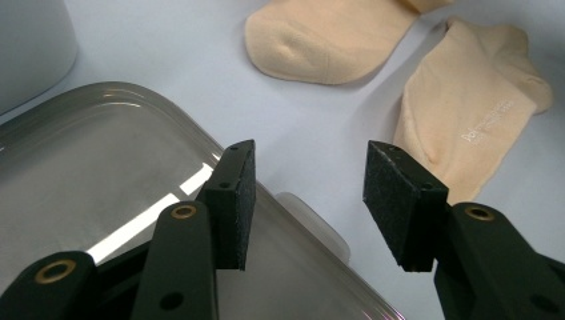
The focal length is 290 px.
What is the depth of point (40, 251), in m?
0.102
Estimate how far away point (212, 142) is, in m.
0.136
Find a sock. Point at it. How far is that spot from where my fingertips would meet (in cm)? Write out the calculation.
Where the fingertips would meet: at (308, 176), depth ~ 11.2 cm
Sock: at (477, 90), depth ~ 20.0 cm
Ahead = object depth - fingertip depth = 20.0 - 11.2 = 8.8 cm
Right of the fingertips ~ 12.7 cm
Down from the fingertips ~ -5.5 cm
Distance = sqrt(ahead**2 + right**2 + down**2) = sqrt(8.8**2 + 12.7**2 + (-5.5)**2) = 16.4 cm
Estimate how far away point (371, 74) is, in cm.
18.2
